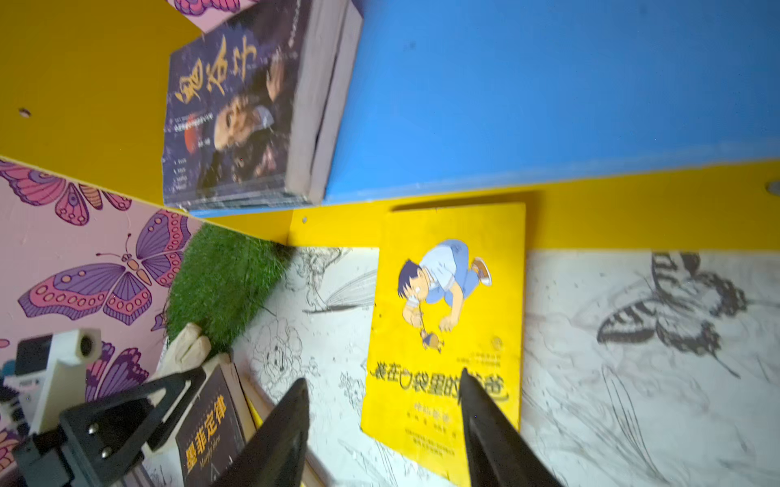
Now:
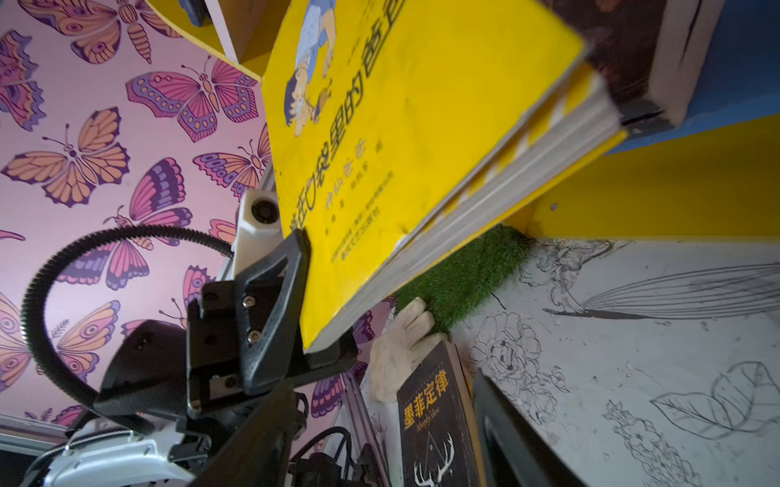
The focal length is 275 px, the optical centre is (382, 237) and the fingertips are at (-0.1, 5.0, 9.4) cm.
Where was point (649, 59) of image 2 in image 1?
[285, 161]
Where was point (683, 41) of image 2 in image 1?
[312, 147]
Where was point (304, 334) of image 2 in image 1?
out of view
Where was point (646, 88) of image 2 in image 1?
[285, 181]
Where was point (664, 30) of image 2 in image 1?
[293, 139]
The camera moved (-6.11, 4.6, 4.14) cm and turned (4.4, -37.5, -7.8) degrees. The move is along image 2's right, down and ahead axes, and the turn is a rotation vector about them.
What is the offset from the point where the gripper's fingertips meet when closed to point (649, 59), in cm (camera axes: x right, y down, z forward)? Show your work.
In image 1: (285, 161)
Lens distortion: small
With the camera's turn undone = (285, 161) rotated by (-4.4, 37.5, 7.8) degrees = (481, 184)
Parallax in x = 481 - 649 = -168 px
Pixels from centre = 481 - 382 = 99 px
Depth = (focal length * move right - pixels from centre * move ahead) / parallax = (275 * (-6.11) - 99 * 4.14) / (-168) = (-1680.25 - 409.86) / (-168) = -2090.11 / (-168) = 12.4 cm
Right of the camera: about 12.1 cm
Down from the camera: about -7.6 cm
Offset = (right, down, depth) - fingertips = (12.1, -7.6, 12.4) - (-0.1, 5.0, 9.4) = (12.2, -12.6, 3.0) cm
Between the fingers? no
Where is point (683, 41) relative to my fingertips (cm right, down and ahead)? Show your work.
In image 1: (312, 147)
Lens distortion: small
With the camera's turn undone = (312, 147) rotated by (-4.4, 37.5, 7.8) degrees = (512, 169)
Parallax in x = 512 - 683 = -171 px
Pixels from centre = 512 - 382 = 130 px
Depth = (focal length * move right - pixels from centre * move ahead) / parallax = (275 * (-6.11) - 130 * 4.14) / (-171) = (-1680.25 - 538.2) / (-171) = -2218.45 / (-171) = 13.0 cm
Right of the camera: about 14.3 cm
Down from the camera: about -8.7 cm
Offset = (right, down, depth) - fingertips = (14.3, -8.7, 13.0) - (-0.1, 5.0, 9.4) = (14.4, -13.7, 3.6) cm
Between the fingers? no
